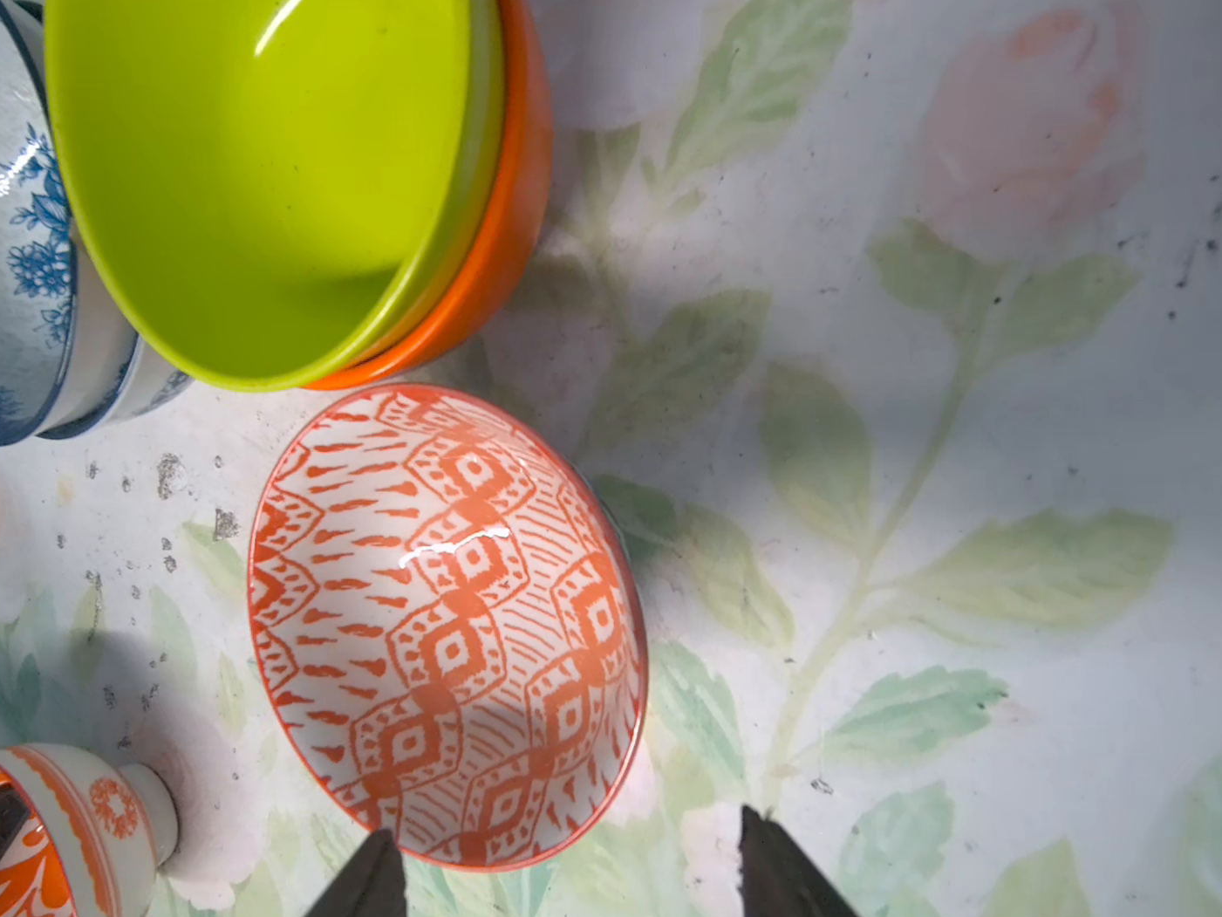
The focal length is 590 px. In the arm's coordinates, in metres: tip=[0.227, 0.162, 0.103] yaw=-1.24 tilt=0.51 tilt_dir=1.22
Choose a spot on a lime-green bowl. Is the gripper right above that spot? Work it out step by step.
Lime-green bowl: pixel (280, 111)
Where the gripper would land: (640, 718)
Gap right in the image ≈ -0.097 m
Gap up in the image ≈ 0.137 m
Image right, in the arm's axes = (cos(yaw), sin(yaw)) = (cos(-1.24), sin(-1.24)) = (0.325, -0.946)
Image up, in the arm's axes = (-sin(yaw), cos(yaw)) = (0.946, 0.325)
Move = gap right * image right + gap up * image up = -0.097 * (0.325, -0.946) + 0.137 * (0.946, 0.325) = (0.098, 0.136) m
Goal = tip + move = (0.227, 0.162) + (0.098, 0.136) = (0.325, 0.298) m
Distance to move = sqrt(0.098^2 + 0.136^2) = 0.168 m
Lined up (within 0.02 m)? 0.168 >= 0.02, so no
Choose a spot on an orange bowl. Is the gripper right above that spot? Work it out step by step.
Orange bowl: pixel (483, 285)
Where the gripper would land: (640, 718)
Gap right in the image ≈ -0.034 m
Gap up in the image ≈ 0.091 m
Image right, in the arm's axes = (cos(yaw), sin(yaw)) = (cos(-1.24), sin(-1.24)) = (0.325, -0.946)
Image up, in the arm's axes = (-sin(yaw), cos(yaw)) = (0.946, 0.325)
Move = gap right * image right + gap up * image up = -0.034 * (0.325, -0.946) + 0.091 * (0.946, 0.325) = (0.075, 0.062) m
Goal = tip + move = (0.227, 0.162) + (0.075, 0.062) = (0.302, 0.224) m
Distance to move = sqrt(0.075^2 + 0.062^2) = 0.097 m
Lined up (within 0.02 m)? 0.097 >= 0.02, so no
